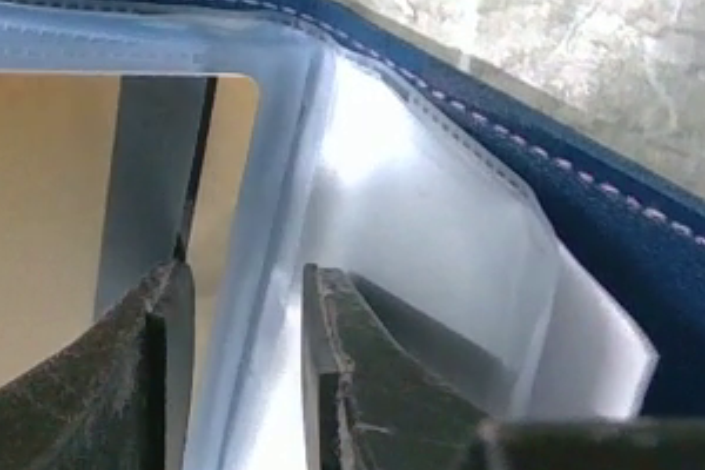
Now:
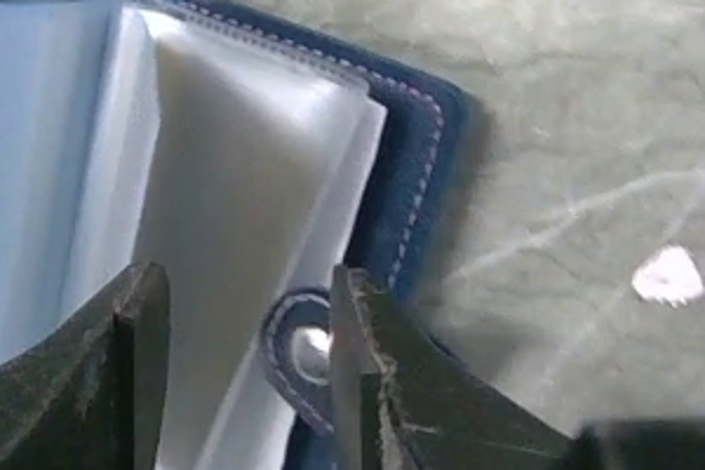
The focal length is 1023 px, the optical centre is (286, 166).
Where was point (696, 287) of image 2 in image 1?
out of view
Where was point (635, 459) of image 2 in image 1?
on the gripper
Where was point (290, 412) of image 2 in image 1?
out of view
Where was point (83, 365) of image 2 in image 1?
on the gripper
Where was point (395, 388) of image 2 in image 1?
on the gripper
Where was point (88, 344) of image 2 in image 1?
on the gripper
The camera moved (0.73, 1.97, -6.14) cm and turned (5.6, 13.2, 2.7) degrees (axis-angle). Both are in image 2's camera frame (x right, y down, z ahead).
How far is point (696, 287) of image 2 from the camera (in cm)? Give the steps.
Match in image 1: out of view, so can't triangulate
Depth by eye ≈ 15.8 cm
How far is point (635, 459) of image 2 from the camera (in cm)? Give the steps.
Match in image 1: it moves with the camera, so can't triangulate
Depth by eye ≈ 3.8 cm
